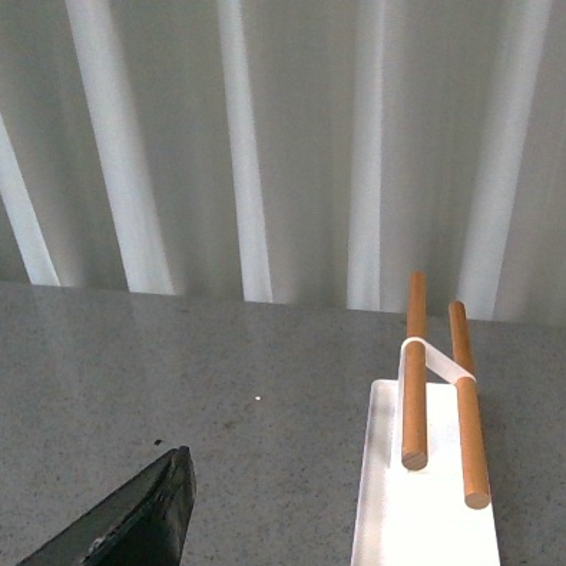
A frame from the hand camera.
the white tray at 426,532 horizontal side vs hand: right
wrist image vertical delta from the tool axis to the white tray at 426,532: down by 27.1 centimetres
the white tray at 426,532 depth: 44.1 centimetres
